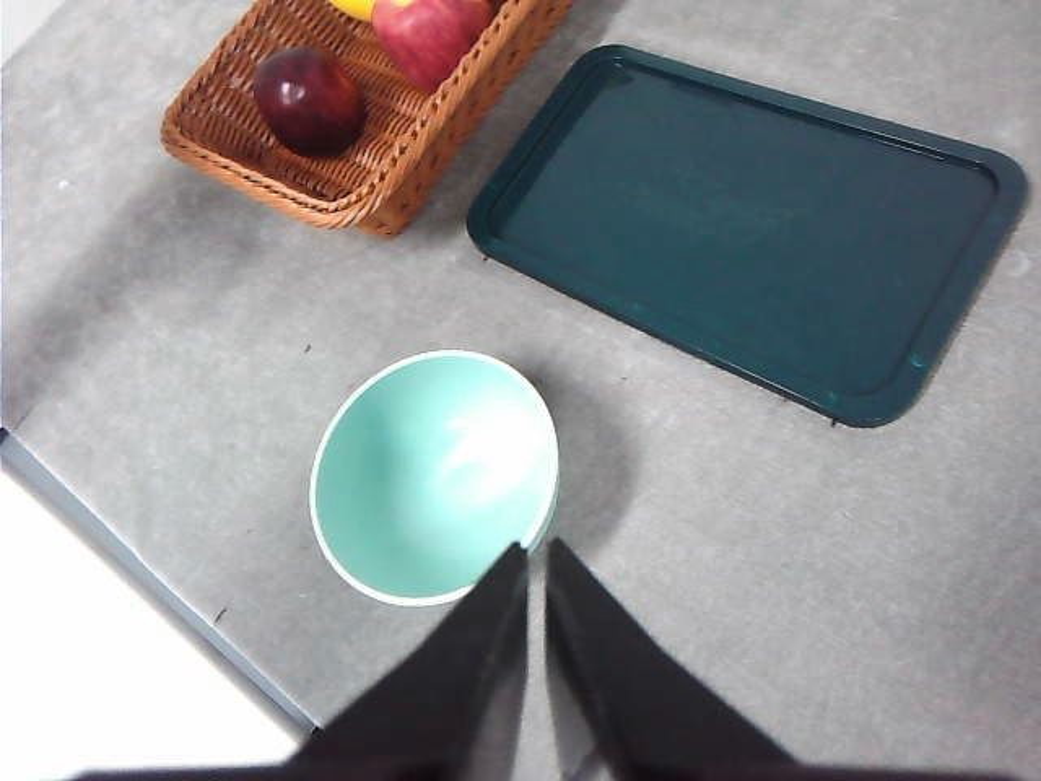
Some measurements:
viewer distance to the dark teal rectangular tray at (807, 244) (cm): 38.4
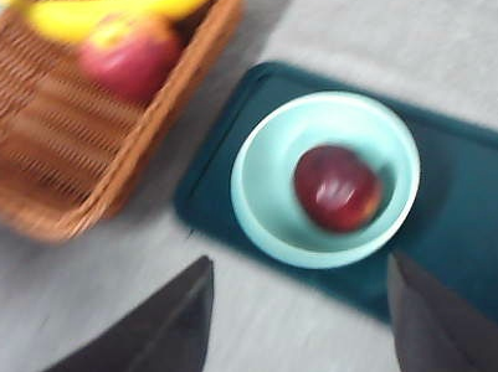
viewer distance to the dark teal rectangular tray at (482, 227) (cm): 38.7
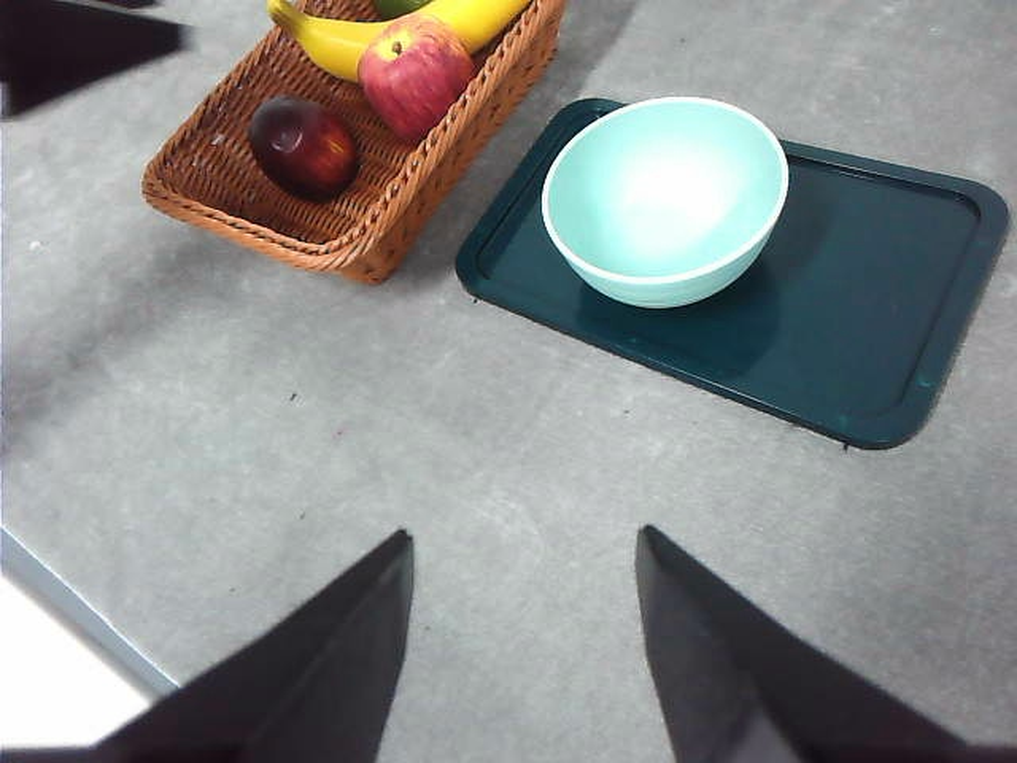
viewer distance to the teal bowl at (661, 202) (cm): 41.1
